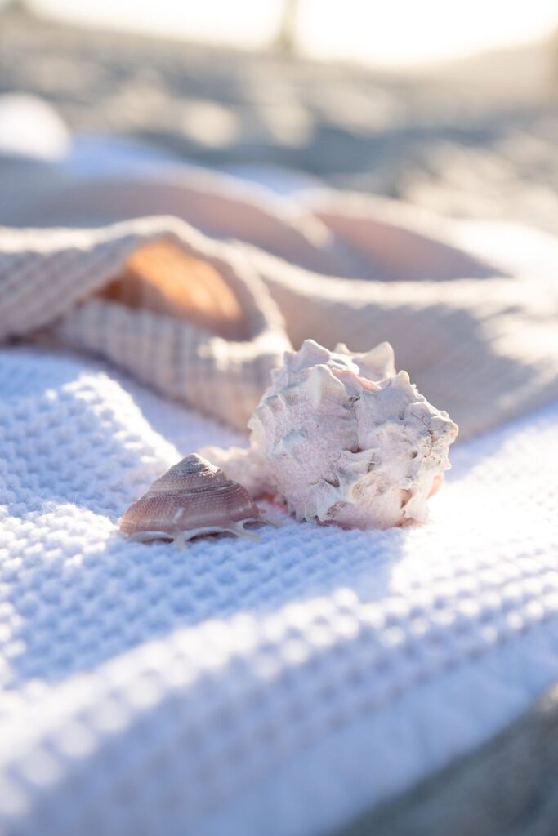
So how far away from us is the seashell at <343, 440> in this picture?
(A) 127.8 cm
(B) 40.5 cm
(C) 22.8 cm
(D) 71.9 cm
B
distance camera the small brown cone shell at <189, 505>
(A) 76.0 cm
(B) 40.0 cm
B
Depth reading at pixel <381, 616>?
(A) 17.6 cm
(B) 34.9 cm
B
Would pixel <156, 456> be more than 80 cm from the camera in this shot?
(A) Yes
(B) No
B
